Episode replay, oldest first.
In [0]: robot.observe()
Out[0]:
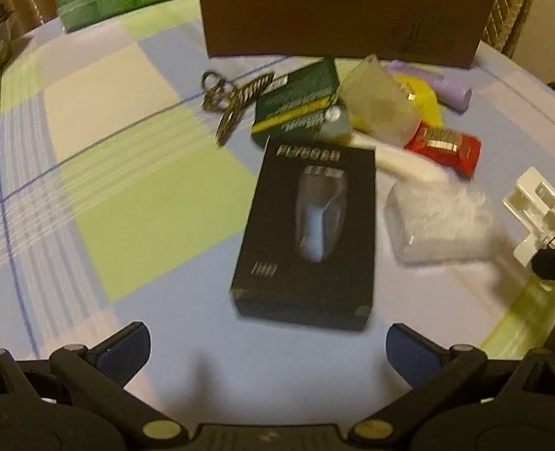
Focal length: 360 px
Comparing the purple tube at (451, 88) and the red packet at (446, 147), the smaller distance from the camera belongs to the red packet.
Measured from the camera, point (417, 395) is 3 in away.
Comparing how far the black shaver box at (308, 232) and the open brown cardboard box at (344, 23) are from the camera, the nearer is the black shaver box.
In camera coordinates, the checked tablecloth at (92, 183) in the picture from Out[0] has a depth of 12 in.
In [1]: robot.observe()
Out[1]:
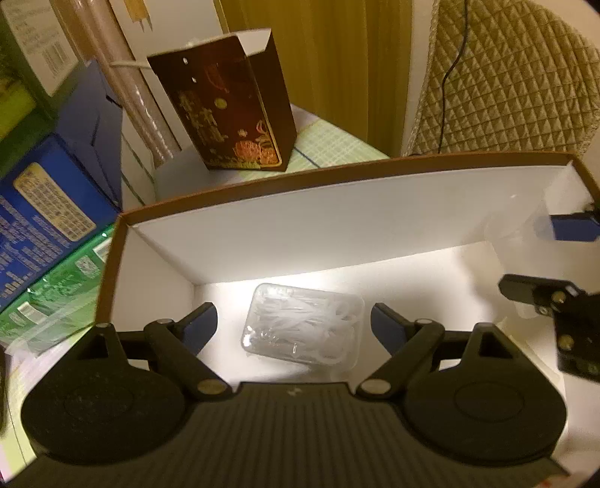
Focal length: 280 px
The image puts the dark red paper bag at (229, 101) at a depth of 9 in.
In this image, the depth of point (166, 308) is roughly 8 in.
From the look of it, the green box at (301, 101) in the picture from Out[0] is 13 in from the camera.
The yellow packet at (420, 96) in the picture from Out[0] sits 13 in from the camera.
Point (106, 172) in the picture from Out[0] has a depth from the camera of 12 in.
